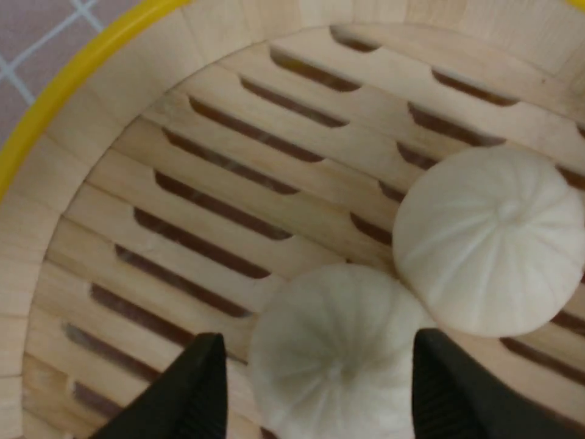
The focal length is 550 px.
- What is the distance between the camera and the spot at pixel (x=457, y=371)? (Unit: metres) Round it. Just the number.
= 0.09
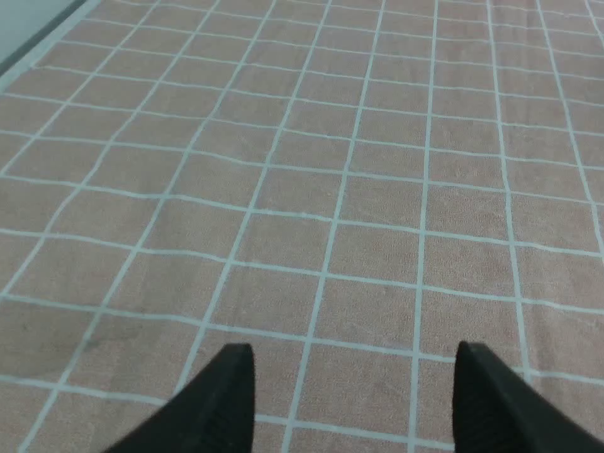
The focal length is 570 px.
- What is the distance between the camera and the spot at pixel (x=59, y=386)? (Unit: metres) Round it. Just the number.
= 0.23
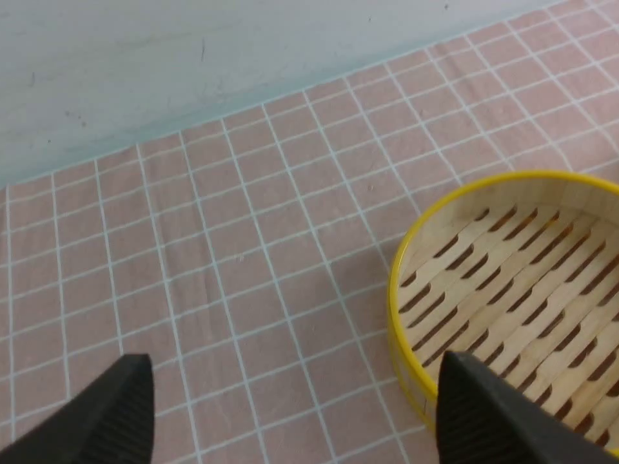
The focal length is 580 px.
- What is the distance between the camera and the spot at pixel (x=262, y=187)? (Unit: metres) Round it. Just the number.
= 0.59
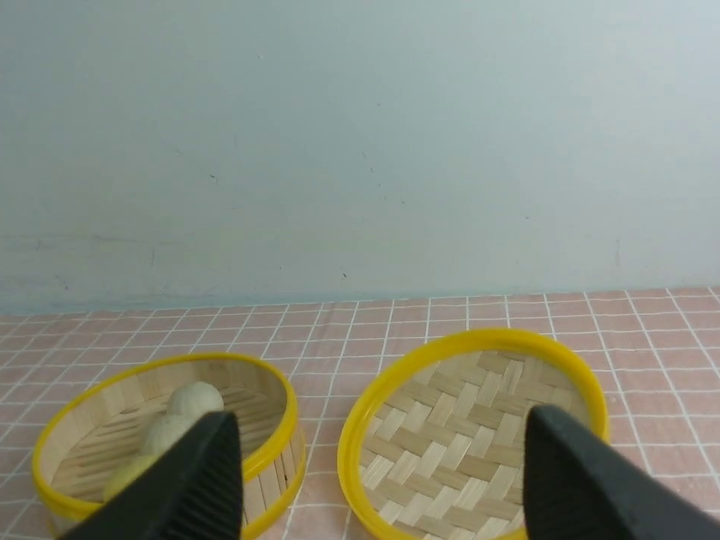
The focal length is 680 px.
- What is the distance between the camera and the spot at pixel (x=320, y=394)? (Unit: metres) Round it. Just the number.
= 0.71
